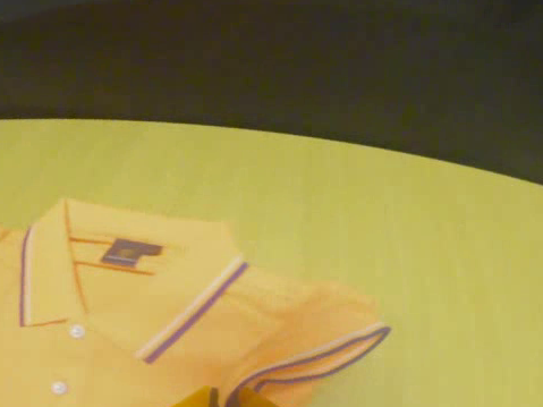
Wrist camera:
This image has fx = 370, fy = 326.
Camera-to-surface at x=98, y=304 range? ~21.3 centimetres
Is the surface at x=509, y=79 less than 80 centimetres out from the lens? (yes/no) yes
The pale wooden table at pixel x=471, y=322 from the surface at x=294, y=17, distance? ~34.4 centimetres
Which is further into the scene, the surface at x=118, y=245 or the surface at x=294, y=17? the surface at x=294, y=17
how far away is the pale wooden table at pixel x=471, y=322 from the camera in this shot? ~23.8 centimetres
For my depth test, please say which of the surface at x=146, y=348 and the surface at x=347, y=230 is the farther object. the surface at x=347, y=230
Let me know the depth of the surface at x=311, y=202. ~33.6 centimetres
